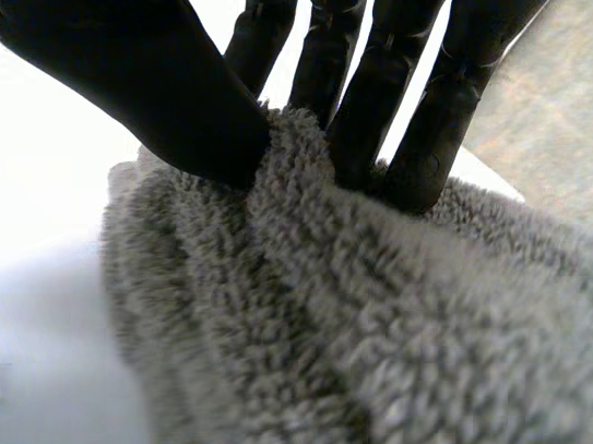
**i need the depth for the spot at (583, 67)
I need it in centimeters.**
66.3 cm

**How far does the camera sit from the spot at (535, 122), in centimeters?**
70.6 cm

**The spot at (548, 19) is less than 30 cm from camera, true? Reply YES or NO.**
NO

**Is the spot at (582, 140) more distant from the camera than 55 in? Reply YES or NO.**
NO

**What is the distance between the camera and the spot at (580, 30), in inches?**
26.7 in

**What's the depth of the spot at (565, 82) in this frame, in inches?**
26.8 in

